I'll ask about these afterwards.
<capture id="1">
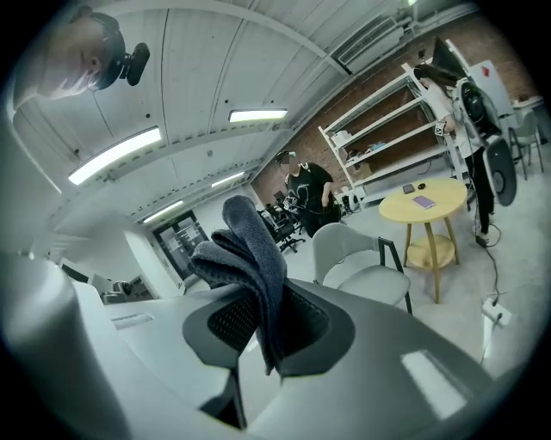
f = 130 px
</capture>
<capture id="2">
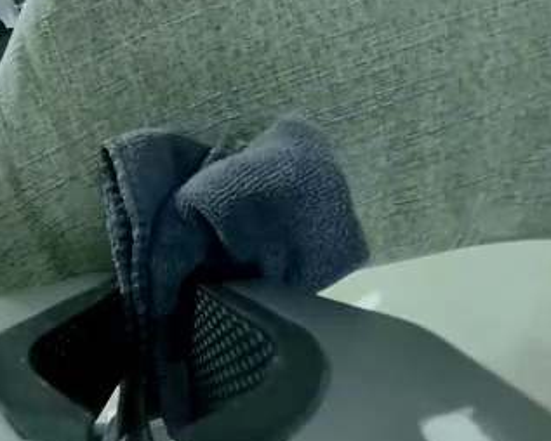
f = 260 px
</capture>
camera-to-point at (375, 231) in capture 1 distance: 5.2 ft.
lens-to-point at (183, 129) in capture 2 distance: 0.3 ft.
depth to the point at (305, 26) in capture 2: 0.3 ft.
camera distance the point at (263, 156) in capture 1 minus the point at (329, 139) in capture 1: 6.9 ft.
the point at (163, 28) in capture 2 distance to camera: 0.2 ft.
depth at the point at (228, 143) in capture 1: 8.9 ft.
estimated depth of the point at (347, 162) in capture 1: 7.8 ft.
